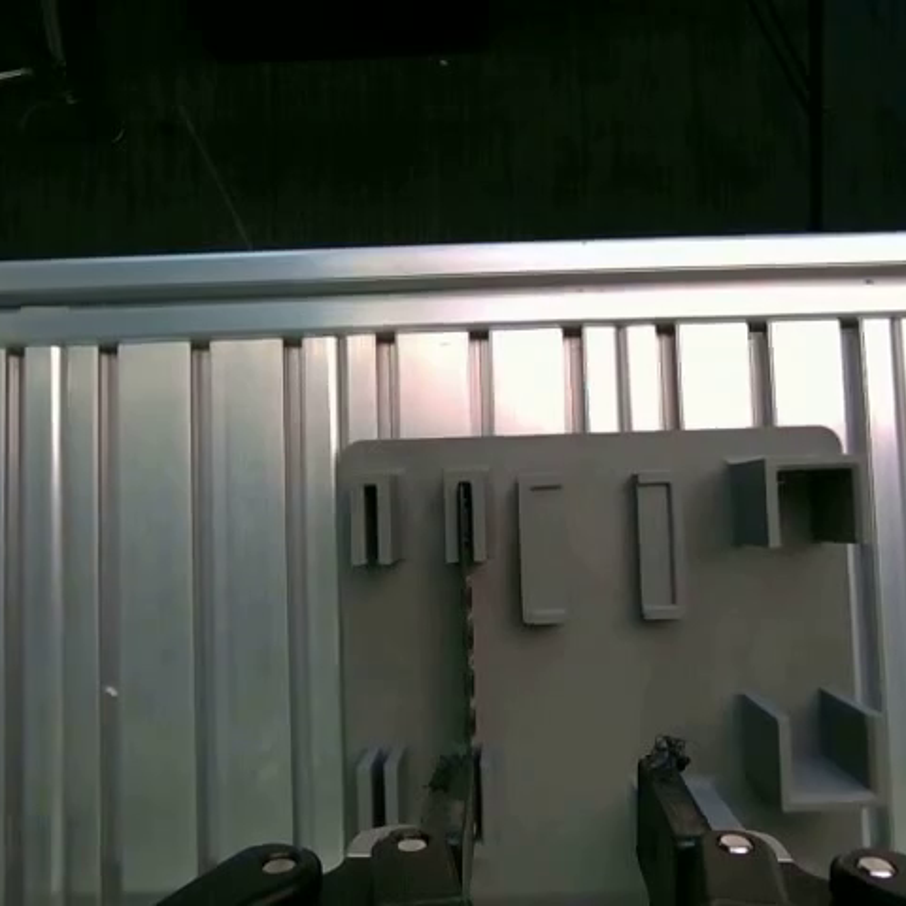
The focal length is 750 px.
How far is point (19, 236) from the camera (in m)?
1.111
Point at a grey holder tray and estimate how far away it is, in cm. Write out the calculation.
Pixel: (661, 574)
Edge pixels: (345, 676), (851, 660)
Size in pixels = sqrt((851 - 345)**2 + (676 - 660)**2) = 506 px
Actual size ~ 20.6 cm
Distance from the camera = focal length * actual size / size in pixels = 750 * 20.6 / 506 = 30.5 cm
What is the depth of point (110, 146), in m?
1.120
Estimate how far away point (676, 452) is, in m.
0.309
